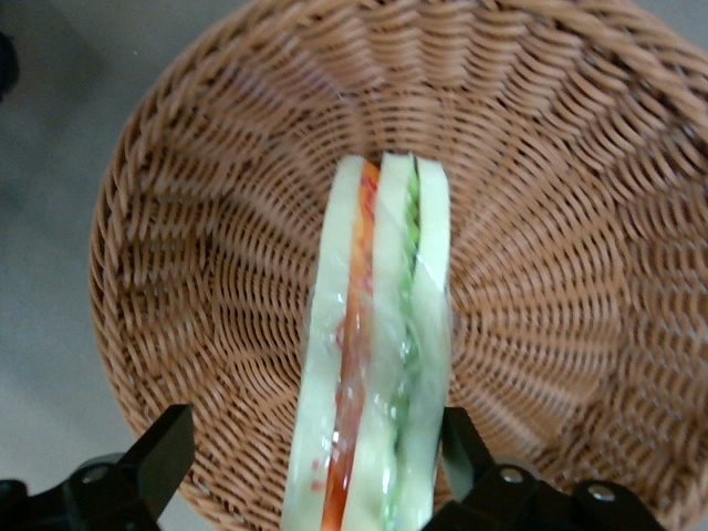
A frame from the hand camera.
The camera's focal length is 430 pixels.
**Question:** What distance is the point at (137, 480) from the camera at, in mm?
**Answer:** 107

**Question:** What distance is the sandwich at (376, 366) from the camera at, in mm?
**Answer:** 145

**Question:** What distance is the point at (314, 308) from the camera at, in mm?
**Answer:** 156

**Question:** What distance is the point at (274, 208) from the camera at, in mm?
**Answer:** 220

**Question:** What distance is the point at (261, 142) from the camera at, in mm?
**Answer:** 209

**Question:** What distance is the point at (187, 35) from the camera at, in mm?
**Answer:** 214

